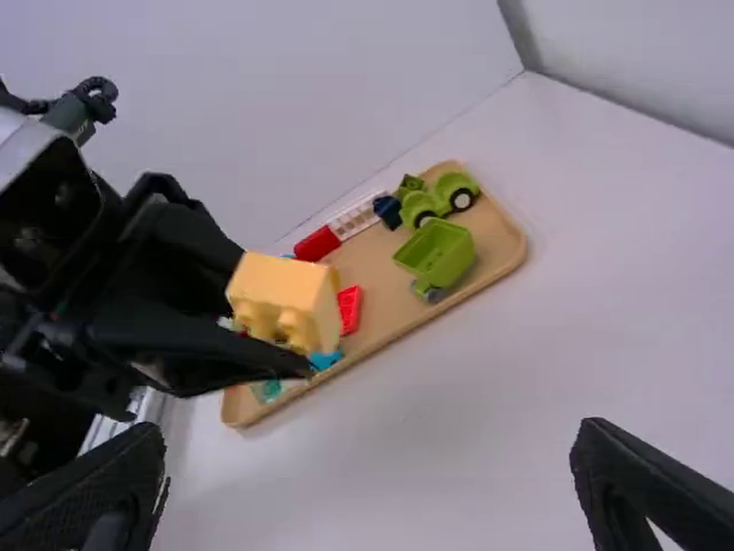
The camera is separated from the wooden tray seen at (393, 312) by 47.5 cm.
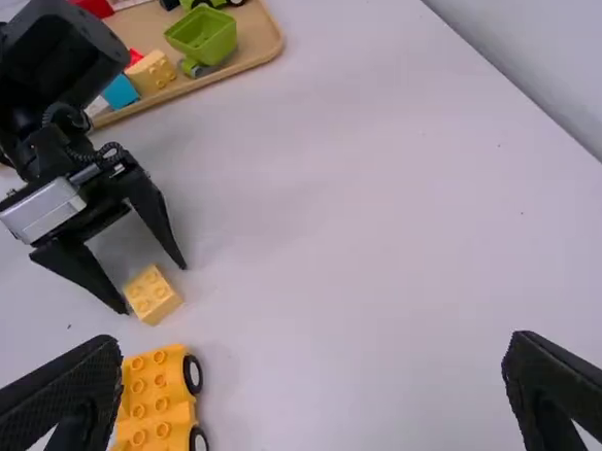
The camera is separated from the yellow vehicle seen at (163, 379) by 27.6 cm.
